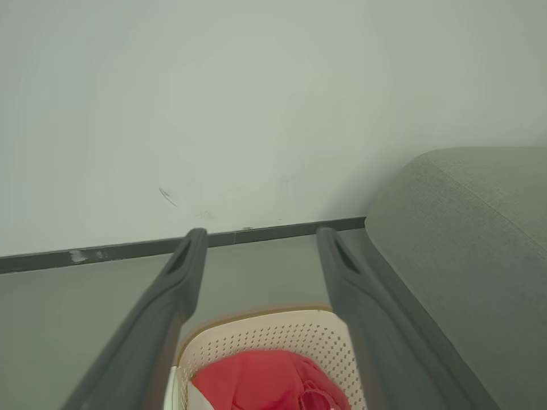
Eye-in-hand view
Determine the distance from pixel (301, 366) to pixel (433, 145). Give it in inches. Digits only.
24

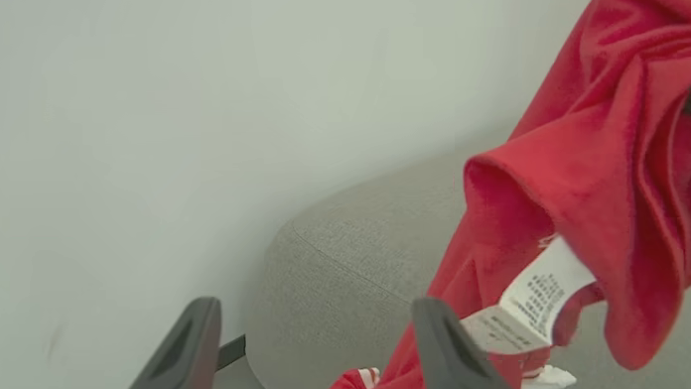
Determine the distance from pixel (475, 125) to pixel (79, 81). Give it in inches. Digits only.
33

